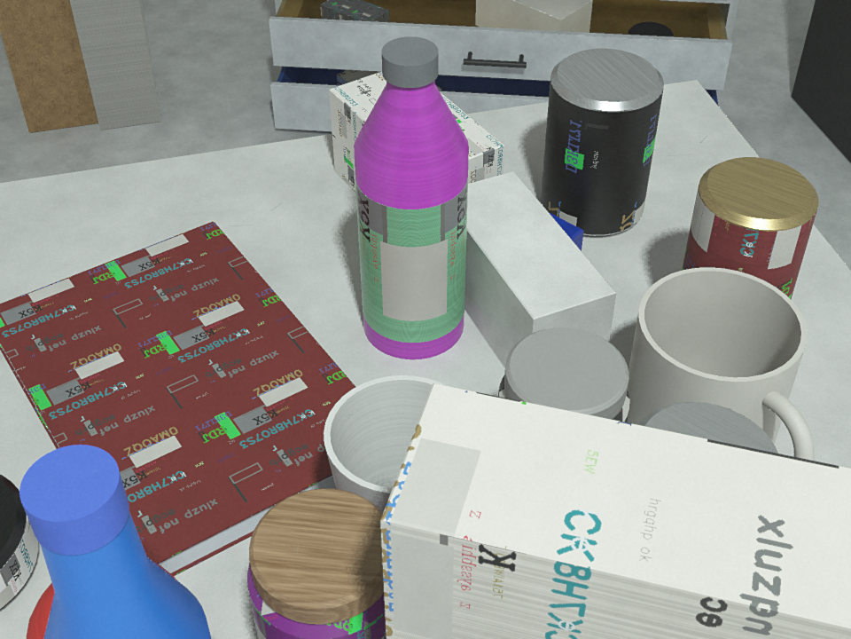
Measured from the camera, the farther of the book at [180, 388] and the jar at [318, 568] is the book.
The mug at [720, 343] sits 669 mm from the camera.
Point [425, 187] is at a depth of 624 mm.
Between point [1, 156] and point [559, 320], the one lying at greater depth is point [1, 156].
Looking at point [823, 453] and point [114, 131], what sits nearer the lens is point [823, 453].
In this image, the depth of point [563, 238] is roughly 694 mm.
